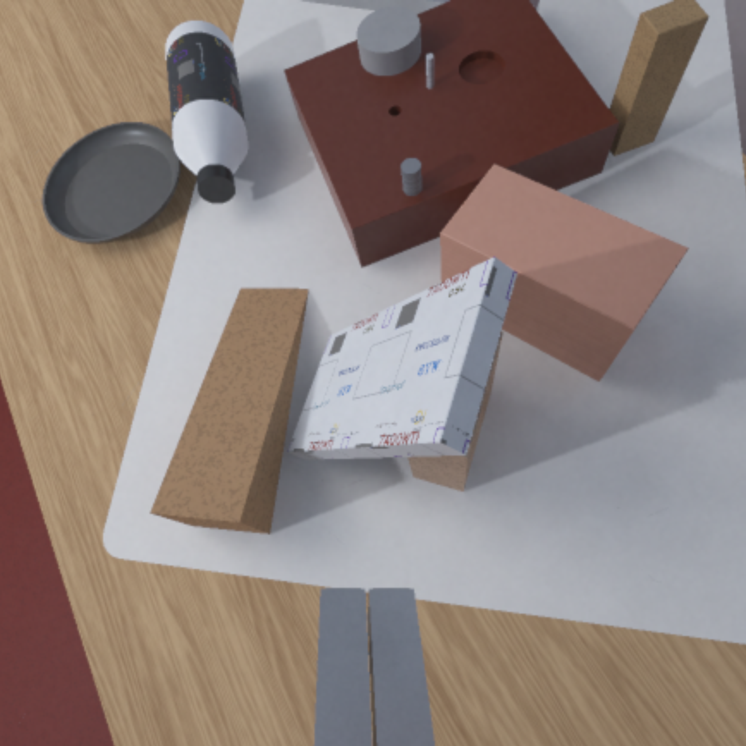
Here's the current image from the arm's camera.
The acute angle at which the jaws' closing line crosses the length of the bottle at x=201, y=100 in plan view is 80 deg.
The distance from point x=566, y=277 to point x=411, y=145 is 17 cm.
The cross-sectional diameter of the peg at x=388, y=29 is 5 cm.
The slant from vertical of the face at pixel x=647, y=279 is 90 deg.
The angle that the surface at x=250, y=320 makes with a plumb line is 73 deg.
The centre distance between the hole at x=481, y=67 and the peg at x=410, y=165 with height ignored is 12 cm.
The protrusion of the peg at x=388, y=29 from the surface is 2 cm.
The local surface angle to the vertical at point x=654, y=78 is 0 deg.
